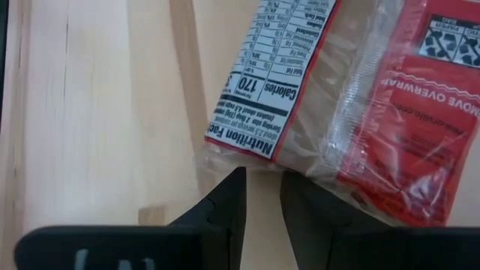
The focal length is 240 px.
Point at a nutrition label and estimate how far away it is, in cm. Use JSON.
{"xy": [262, 89], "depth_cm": 8.8}
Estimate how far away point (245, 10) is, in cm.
12.4
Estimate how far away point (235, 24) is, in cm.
12.4
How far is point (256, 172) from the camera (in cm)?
10.1
